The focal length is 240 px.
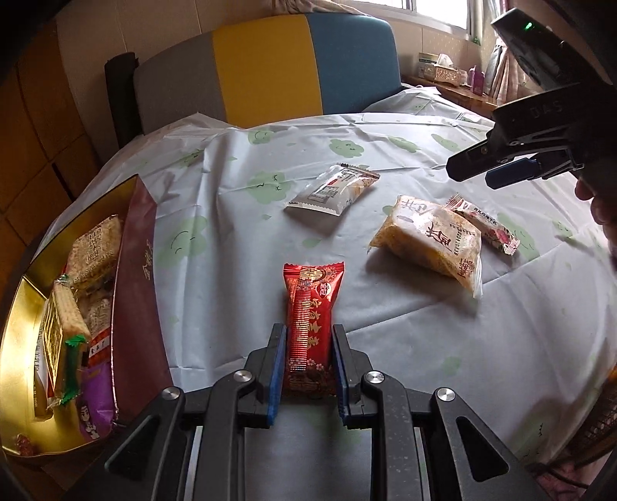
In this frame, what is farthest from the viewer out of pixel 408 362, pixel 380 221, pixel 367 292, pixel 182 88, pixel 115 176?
pixel 182 88

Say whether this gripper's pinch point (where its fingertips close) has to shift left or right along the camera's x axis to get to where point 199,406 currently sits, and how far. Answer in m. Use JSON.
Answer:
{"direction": "left", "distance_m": 0.035}

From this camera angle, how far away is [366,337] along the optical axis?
126 mm

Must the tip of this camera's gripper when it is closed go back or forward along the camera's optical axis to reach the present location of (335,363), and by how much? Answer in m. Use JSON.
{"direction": "back", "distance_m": 0.040}

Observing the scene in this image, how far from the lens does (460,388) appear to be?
0.324 feet

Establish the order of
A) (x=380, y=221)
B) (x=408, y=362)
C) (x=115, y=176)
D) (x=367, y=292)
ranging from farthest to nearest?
(x=115, y=176)
(x=380, y=221)
(x=367, y=292)
(x=408, y=362)

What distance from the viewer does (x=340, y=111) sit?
0.792m

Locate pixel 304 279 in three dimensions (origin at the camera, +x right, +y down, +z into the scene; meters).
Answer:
(-0.001, 0.006, 0.132)

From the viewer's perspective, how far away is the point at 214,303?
152 mm

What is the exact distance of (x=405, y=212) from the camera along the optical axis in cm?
15.8

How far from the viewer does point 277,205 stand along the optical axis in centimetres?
20.6

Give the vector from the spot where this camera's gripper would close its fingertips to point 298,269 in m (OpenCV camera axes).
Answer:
(-0.004, -0.034, 0.010)

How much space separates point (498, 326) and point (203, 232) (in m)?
0.249

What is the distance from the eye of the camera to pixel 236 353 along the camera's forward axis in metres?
0.127

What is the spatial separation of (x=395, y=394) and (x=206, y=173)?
0.991 ft

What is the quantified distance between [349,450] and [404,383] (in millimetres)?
45

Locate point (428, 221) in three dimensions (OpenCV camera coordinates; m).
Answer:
(0.087, -0.034, 0.152)

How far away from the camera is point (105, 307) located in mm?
135

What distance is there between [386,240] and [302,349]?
92 millimetres

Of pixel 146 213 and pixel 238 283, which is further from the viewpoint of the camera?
pixel 146 213

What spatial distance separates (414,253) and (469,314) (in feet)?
0.185

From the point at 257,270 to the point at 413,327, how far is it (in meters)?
0.108

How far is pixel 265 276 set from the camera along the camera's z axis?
0.520 feet

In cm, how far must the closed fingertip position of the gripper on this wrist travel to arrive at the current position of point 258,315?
3.1

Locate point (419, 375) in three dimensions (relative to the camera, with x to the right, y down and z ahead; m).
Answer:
(0.061, 0.058, 0.108)

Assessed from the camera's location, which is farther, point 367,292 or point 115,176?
point 115,176

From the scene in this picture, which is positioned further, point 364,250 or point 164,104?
point 164,104
